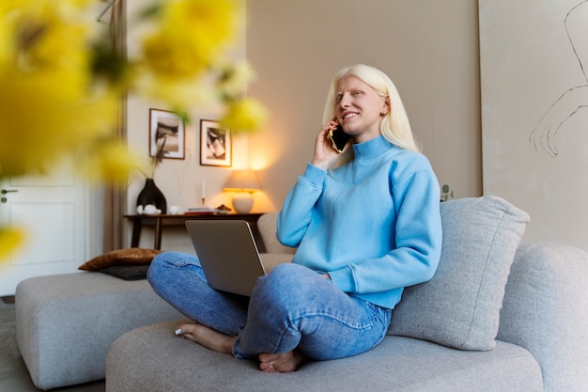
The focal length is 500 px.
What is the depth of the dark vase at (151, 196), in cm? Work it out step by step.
Endpoints: (146, 178), (166, 213)
Physical span: about 35.1 cm
Span in the image = sqrt((166 - 146)^2 + (213 - 178)^2) = 40 px
Depth = focal length * physical span / span in the image = 500 * 35.1 / 40 = 438.8 cm
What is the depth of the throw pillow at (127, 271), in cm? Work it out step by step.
Endpoints: (99, 271), (147, 270)
Physical span: about 25.5 cm
Span in the image = sqrt((147 - 99)^2 + (271 - 270)^2) = 48 px
Depth = focal length * physical span / span in the image = 500 * 25.5 / 48 = 265.6 cm
